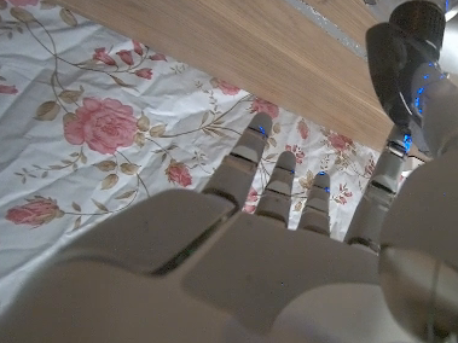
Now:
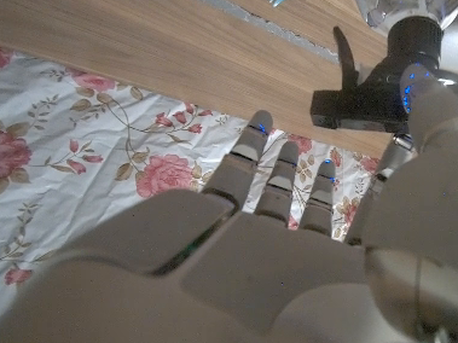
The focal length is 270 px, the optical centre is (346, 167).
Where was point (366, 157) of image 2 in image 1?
[334, 133]
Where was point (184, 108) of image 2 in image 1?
[131, 46]
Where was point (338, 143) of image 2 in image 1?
[308, 114]
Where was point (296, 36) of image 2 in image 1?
out of view
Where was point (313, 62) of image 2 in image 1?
[292, 18]
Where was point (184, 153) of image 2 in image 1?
[128, 100]
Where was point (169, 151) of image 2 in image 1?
[110, 95]
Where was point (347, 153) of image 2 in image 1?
[315, 127]
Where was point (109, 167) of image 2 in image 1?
[26, 102]
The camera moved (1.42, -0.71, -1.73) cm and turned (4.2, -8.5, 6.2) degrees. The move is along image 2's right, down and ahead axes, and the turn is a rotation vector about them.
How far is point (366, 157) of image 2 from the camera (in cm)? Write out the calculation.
Match in image 1: (334, 133)
Lens distortion: small
With the camera's turn undone = (334, 133) rotated by (-4.2, 8.5, -6.2) degrees = (372, 152)
Parallax in x = 372 - 366 = 6 px, too small to triangulate
Depth by eye ~ 74.0 cm
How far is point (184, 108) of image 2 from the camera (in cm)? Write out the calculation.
Match in image 1: (131, 46)
Lens distortion: small, but non-square pixels can throw off triangulation
Depth by eye ~ 51.6 cm
